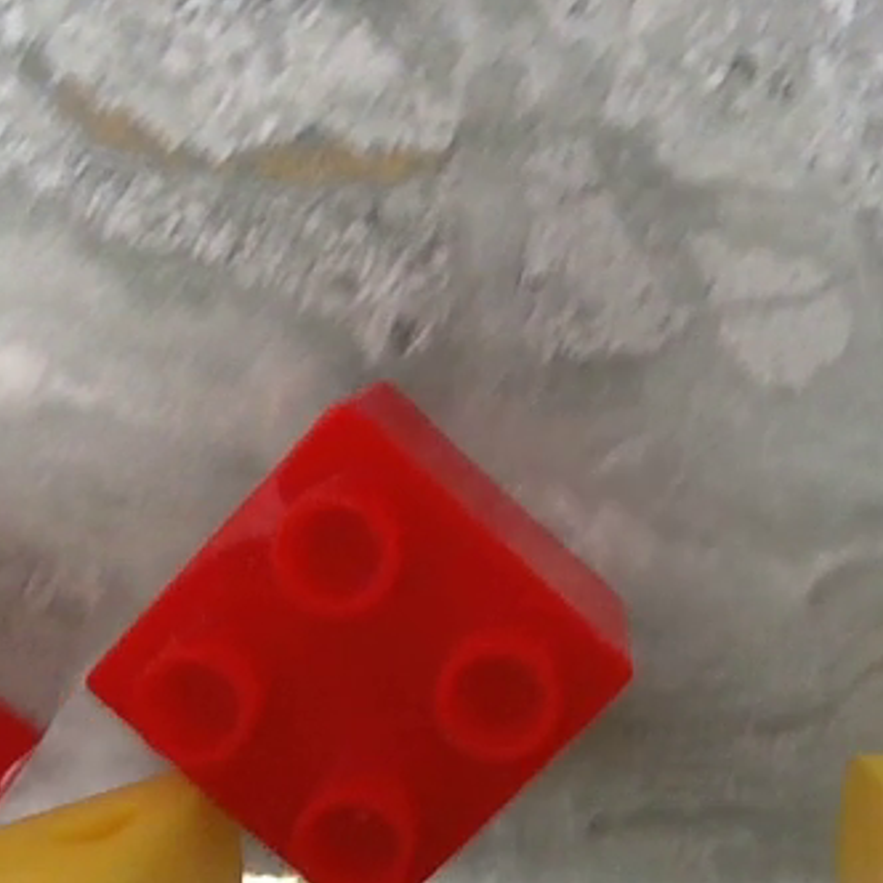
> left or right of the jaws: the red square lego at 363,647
left
